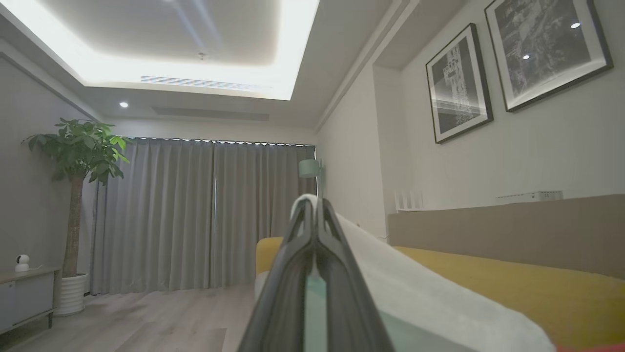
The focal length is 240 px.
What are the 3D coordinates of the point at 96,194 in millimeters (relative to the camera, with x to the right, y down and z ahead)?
(-2887, 103, 3078)

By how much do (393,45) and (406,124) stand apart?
63.1 cm

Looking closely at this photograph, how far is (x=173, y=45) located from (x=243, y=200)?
2031mm

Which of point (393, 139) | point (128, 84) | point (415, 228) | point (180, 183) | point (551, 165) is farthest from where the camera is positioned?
point (180, 183)

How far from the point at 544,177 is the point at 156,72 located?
3.360 m

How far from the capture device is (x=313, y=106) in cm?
317.7

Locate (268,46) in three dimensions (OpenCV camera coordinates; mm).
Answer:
(-417, -1337, 2245)

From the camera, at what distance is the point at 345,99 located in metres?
2.652

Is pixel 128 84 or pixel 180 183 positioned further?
pixel 180 183

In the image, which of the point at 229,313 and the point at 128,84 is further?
the point at 128,84

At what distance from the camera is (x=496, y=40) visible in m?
1.259

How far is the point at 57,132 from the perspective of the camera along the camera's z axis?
2.317 meters

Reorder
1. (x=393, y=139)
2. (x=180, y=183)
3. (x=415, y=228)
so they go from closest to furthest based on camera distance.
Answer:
1. (x=415, y=228)
2. (x=393, y=139)
3. (x=180, y=183)

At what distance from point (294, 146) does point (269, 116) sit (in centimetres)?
62.2

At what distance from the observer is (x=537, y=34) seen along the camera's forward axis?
3.456 feet

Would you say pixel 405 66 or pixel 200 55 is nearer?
pixel 405 66

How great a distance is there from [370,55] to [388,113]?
555 millimetres

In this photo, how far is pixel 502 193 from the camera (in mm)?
1237

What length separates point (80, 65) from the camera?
89.98 inches

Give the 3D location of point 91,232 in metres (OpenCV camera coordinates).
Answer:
(-2.881, 0.597, 2.984)

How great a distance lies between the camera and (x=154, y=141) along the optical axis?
11.015 ft

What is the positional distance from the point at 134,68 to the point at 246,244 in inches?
97.37

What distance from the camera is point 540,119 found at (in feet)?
3.507
